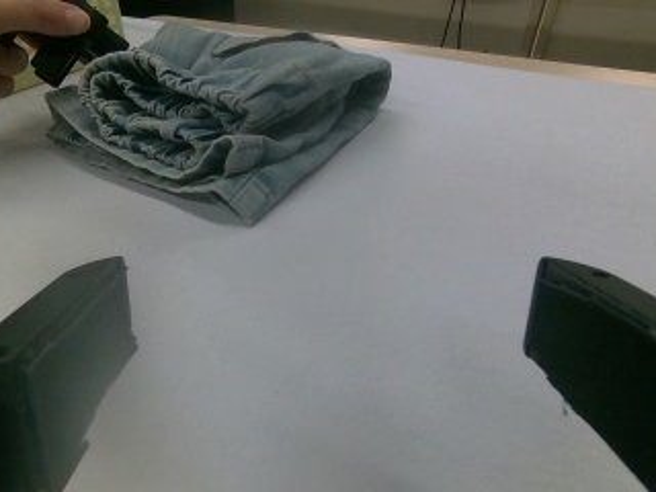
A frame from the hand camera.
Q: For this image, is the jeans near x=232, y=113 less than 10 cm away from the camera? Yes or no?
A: no
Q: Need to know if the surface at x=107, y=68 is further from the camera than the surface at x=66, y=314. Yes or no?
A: yes
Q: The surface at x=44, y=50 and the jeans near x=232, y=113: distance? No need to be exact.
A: 14 cm
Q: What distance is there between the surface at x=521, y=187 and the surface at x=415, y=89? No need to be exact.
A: 15 cm
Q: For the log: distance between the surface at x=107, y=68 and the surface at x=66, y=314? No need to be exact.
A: 24 cm
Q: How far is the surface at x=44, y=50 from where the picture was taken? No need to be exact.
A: 26 cm
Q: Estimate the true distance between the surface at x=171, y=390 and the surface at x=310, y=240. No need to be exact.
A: 10 cm
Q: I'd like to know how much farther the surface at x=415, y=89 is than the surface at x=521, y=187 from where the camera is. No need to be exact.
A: 11 cm
